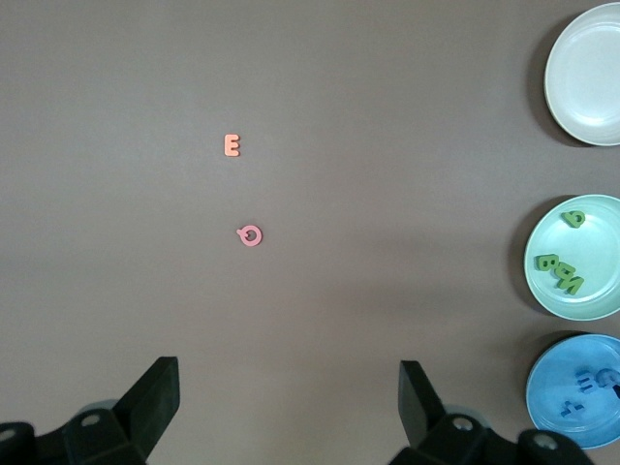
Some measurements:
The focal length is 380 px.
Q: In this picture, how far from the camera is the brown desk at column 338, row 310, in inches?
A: It's about 23.8 inches away.
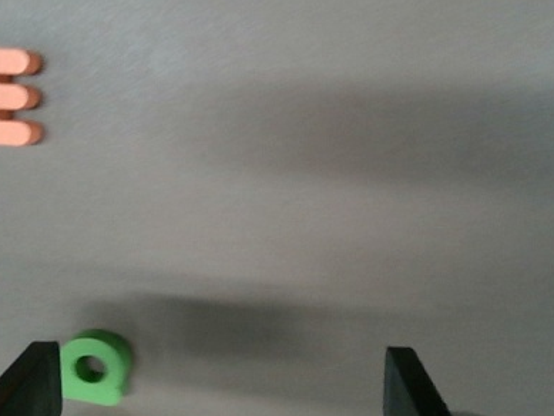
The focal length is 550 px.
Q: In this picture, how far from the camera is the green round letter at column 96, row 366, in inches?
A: It's about 8.0 inches away.
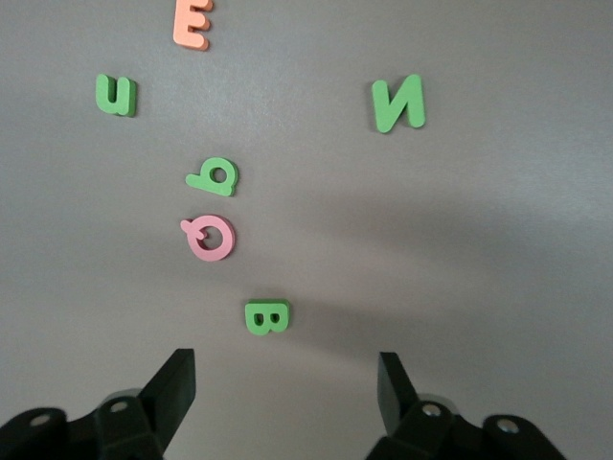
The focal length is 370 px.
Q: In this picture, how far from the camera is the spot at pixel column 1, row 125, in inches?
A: It's about 10.2 inches away.
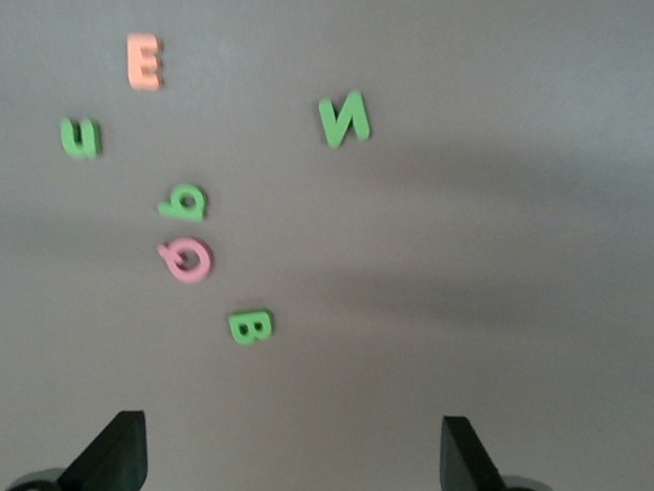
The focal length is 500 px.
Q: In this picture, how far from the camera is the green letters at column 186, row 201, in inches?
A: It's about 14.4 inches away.
